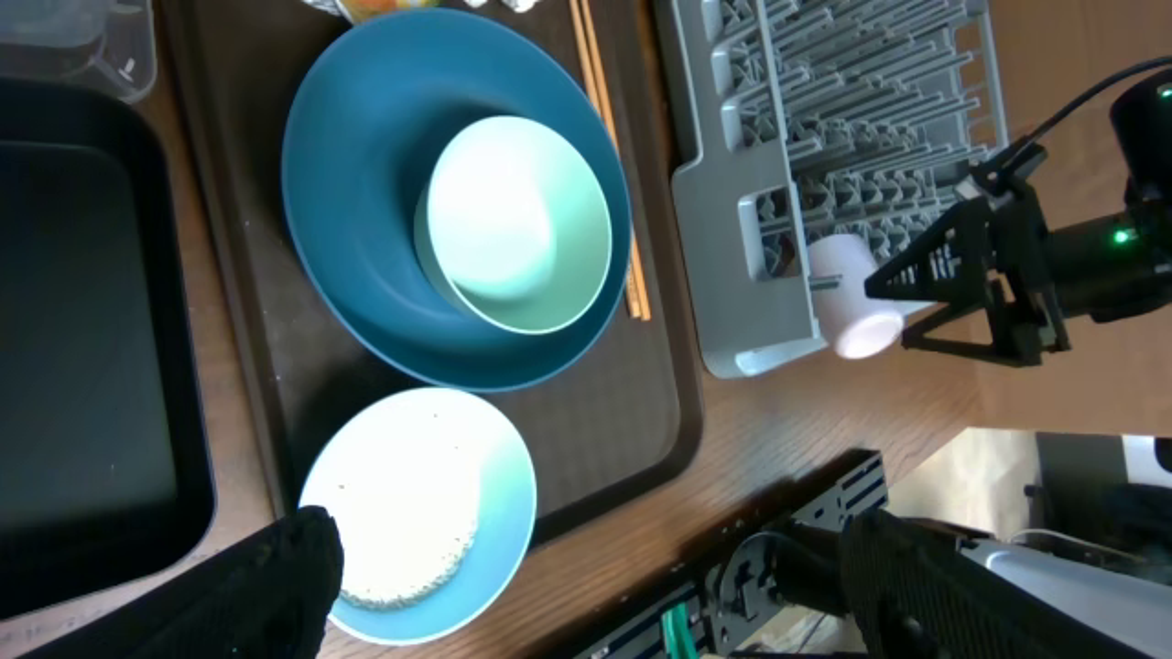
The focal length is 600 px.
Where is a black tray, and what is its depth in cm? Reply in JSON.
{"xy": [107, 500], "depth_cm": 24.3}
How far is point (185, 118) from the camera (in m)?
0.270
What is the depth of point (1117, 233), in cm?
33.6
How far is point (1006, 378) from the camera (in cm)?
82.6
